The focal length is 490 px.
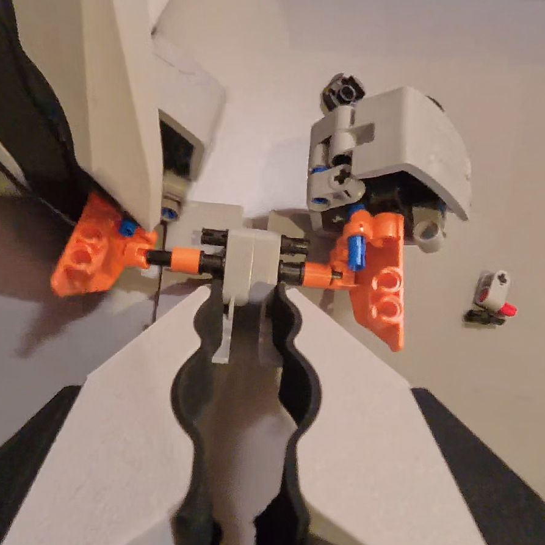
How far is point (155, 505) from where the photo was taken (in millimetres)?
66

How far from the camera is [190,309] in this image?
11.5cm

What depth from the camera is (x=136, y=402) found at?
86mm

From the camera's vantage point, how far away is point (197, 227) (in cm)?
16.1

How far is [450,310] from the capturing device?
197mm

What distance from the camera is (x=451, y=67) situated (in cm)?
23.1

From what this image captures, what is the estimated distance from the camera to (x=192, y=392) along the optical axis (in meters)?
0.097

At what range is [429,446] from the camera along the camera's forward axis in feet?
0.261

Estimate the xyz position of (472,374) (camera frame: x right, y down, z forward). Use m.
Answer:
(0.078, 0.042, 0.193)

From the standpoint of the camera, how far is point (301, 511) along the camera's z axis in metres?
0.067
